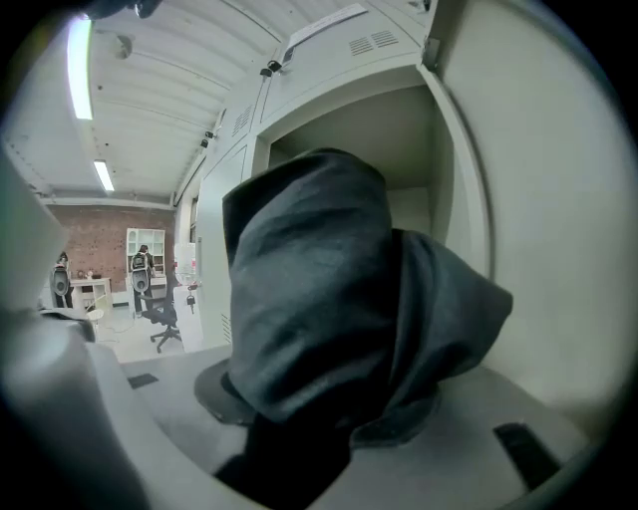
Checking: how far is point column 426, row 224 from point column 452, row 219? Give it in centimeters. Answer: ~27.3 cm
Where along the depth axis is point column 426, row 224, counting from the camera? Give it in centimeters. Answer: ~39.6 cm
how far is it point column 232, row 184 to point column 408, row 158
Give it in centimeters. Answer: ~35.4 cm
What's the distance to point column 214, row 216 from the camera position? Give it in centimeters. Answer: ~26.9 cm
